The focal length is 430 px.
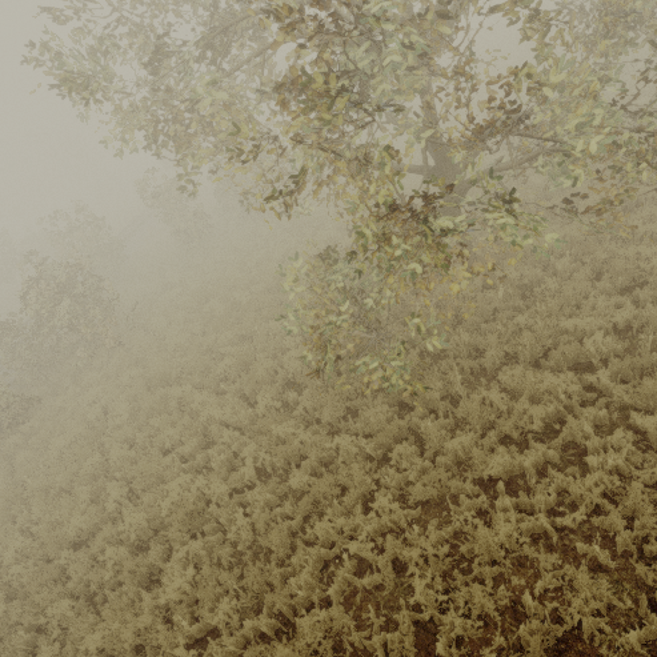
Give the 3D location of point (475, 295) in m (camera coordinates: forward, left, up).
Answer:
(9.94, -3.40, 0.78)

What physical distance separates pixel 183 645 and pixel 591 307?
9.15m

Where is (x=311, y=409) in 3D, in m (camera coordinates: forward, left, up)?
(9.02, 0.37, -1.71)

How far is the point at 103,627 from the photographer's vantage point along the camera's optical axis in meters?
6.64

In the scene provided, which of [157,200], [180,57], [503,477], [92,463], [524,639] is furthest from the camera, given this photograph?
[157,200]

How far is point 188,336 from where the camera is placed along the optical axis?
14213mm

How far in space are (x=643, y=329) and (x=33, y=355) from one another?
18.2m

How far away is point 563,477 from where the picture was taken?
6027mm

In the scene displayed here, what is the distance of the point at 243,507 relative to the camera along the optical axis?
8122 mm

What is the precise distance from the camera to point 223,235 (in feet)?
68.1

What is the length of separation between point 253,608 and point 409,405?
430 centimetres

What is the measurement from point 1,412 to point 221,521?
9.97 meters

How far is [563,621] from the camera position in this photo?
501 centimetres

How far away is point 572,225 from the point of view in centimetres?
977

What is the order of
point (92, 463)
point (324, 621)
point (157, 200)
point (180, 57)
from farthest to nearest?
point (157, 200) > point (92, 463) > point (180, 57) > point (324, 621)

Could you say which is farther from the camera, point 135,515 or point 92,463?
point 92,463

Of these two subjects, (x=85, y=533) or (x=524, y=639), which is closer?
(x=524, y=639)

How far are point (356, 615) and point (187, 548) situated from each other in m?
3.11

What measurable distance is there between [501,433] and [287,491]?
397 centimetres

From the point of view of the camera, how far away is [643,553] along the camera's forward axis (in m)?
5.22

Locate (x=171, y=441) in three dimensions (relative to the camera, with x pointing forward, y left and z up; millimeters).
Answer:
(10007, 3701, -2656)

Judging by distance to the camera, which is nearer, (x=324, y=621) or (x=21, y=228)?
(x=324, y=621)
